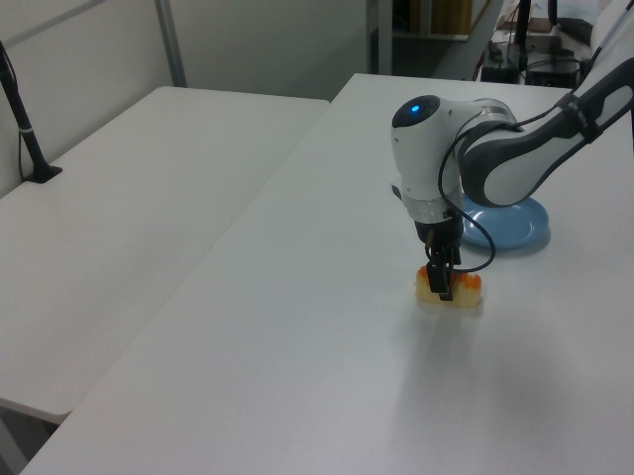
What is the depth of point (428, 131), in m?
0.810
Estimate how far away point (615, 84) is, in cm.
71.6
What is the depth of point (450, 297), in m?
1.007
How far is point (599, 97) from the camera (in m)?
0.720
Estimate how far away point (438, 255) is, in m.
0.958
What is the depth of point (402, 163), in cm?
85.5
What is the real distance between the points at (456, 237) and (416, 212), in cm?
8.5
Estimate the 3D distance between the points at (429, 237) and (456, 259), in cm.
14.8
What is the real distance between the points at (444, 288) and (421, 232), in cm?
9.9
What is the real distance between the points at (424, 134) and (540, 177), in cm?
15.9
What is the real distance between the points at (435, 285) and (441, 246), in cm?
7.6
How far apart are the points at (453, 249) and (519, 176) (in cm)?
23.9
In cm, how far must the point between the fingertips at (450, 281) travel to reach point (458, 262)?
4.2
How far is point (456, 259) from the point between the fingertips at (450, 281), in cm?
4.3
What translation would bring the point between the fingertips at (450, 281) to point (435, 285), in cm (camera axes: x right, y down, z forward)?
-3.7, 0.2, -5.9
